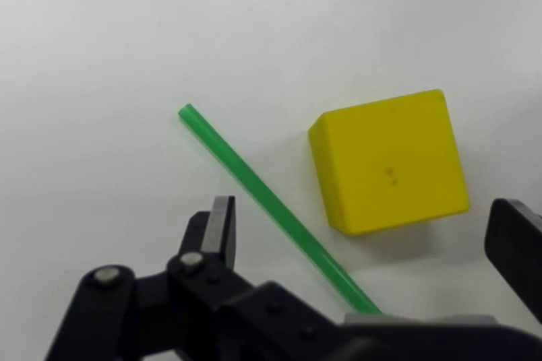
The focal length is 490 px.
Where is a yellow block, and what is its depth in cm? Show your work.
Location: (395, 163)
Endpoints: (374, 102), (401, 226)
Apparent size = √((401 − 374)² + (226 − 102)²) = 127 px
True size ≈ 5.0 cm
Distance = focal length × true size ÷ apparent size = 490 × 5.0 ÷ 127 = 19.3 cm
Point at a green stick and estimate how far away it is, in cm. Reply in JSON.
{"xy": [282, 215], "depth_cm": 24.1}
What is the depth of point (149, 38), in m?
0.245
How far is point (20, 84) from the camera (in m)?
0.243
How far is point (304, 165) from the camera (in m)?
0.243
